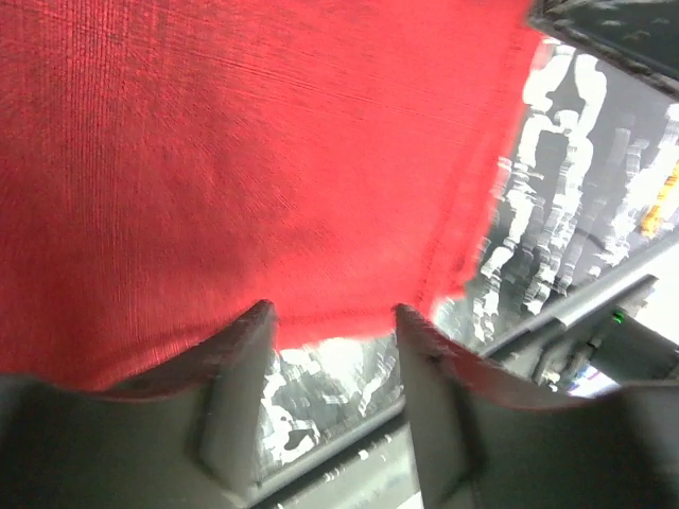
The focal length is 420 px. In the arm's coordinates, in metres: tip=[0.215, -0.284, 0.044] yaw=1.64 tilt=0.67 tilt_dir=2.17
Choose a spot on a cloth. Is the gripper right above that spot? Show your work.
Cloth: pixel (210, 158)
Going straight down, the gripper lands at: (299, 276)
Offset right in the picture ≈ -0.029 m
Offset up in the picture ≈ 0.054 m
Picture right, in the arm's axes = (cos(yaw), sin(yaw)) = (cos(1.64), sin(1.64)) = (-0.069, 0.998)
Picture up, in the arm's axes = (-sin(yaw), cos(yaw)) = (-0.998, -0.069)
Move = offset right × picture right + offset up × picture up = -0.029 × (-0.069, 0.998) + 0.054 × (-0.998, -0.069) = (-0.052, -0.033) m
Goal = tip + move = (0.215, -0.284) + (-0.052, -0.033) = (0.163, -0.317) m
Distance to move = √((-0.052)² + (-0.033)²) = 0.062 m
Lined up (within 0.02 m)? 0.062 ≥ 0.02, so no
